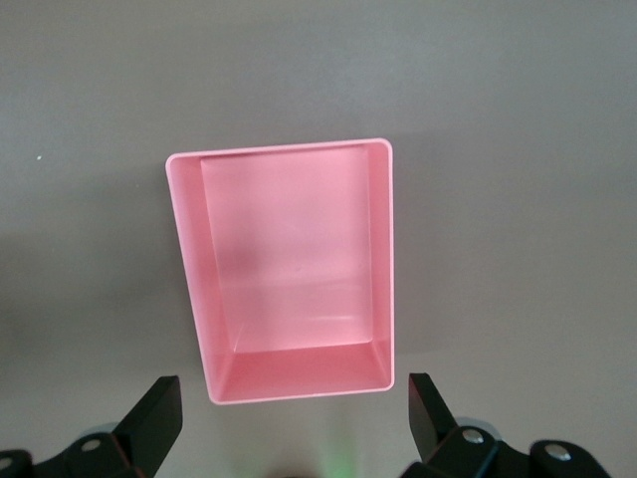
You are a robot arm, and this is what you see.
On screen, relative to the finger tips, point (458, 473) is lower.
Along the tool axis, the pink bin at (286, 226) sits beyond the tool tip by 374 millimeters.
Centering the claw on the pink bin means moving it 33 millimeters left and 36 millimeters up.
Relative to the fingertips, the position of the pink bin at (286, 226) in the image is higher.
